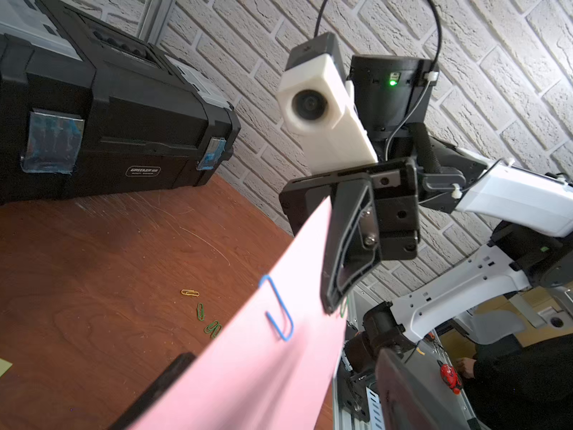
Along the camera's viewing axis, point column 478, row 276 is 36.7cm out.
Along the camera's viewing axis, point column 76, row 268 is 29.2cm out.
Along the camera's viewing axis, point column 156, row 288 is 33.9cm out.
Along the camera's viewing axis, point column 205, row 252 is 44.2cm out.
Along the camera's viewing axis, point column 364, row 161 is 17.4cm out.
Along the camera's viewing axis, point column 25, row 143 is 24.7cm out.
